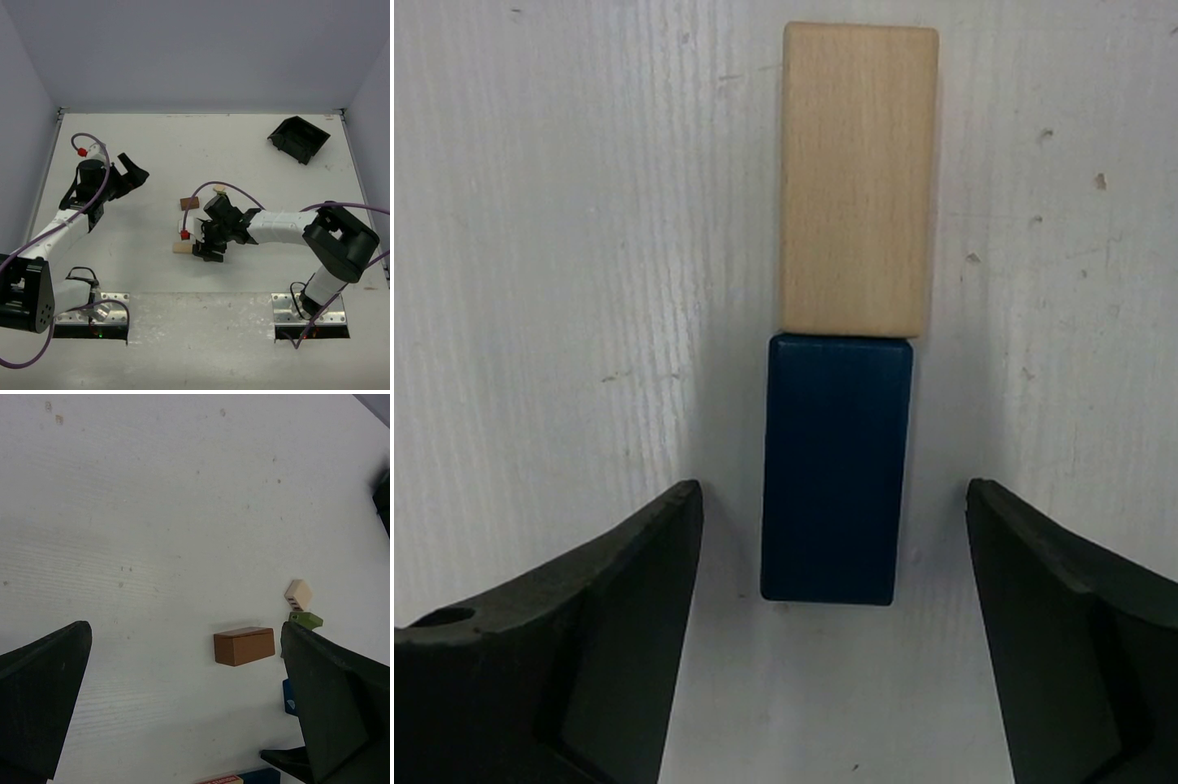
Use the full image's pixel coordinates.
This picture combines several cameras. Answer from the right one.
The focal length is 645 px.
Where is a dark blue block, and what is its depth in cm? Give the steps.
Location: (837, 473)
Opposite edges: (829, 602), (842, 337)
Size in the image = √((842 - 829)² + (602 - 337)²) = 265 px
Actual size ≈ 5.8 cm
Distance = focal length · actual size / size in the image = 645 · 5.8 / 265 = 14.1 cm
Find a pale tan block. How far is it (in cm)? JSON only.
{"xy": [857, 178], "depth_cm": 12.7}
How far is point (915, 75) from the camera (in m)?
0.125
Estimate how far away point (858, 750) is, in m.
0.164
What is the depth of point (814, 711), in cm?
16.2
